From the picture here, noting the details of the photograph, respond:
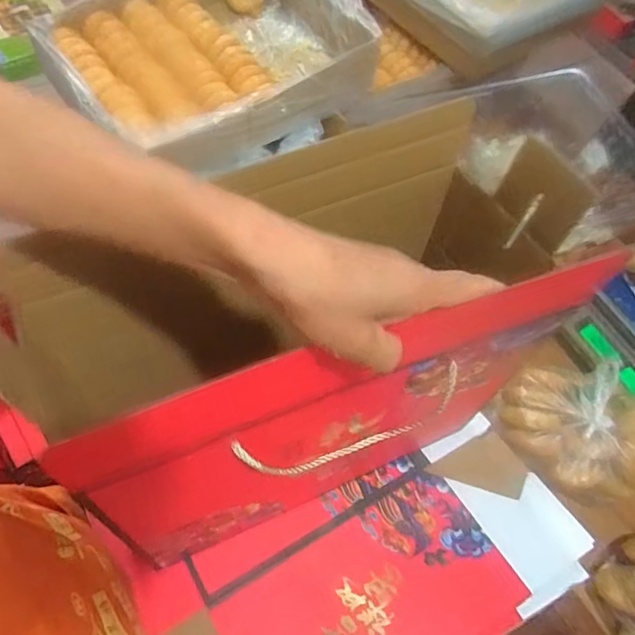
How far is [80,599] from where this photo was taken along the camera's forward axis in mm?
321

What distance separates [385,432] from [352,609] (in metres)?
0.189

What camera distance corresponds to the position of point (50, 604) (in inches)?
10.90

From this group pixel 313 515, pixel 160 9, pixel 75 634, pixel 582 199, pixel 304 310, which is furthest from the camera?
pixel 160 9

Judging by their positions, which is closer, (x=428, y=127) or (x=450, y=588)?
(x=428, y=127)

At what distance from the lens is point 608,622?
67.8 cm

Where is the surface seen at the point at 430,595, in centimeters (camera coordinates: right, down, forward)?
(10.1, 25.9, 50.2)

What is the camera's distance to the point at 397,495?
0.547 meters

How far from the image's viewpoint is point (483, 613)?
1.644 ft

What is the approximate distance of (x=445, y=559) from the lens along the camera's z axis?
20.44 inches

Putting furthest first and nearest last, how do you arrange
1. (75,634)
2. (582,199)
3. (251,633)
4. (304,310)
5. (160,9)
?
(160,9), (251,633), (582,199), (75,634), (304,310)

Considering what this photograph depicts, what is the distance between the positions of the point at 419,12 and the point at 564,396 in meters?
0.766

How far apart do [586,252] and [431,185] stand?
0.628 m

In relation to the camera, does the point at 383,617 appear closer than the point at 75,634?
No

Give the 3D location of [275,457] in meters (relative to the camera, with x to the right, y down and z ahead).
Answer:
(-0.031, 0.097, 0.362)

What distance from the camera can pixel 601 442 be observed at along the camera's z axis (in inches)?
26.11

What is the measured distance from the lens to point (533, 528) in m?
0.540

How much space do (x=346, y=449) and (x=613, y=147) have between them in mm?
820

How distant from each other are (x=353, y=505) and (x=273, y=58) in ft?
2.474

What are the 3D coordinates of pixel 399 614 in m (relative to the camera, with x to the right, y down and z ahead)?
(0.071, 0.273, 0.490)

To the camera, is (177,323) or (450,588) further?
(450,588)

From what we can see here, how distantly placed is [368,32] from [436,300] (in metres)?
0.706

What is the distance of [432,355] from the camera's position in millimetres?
346
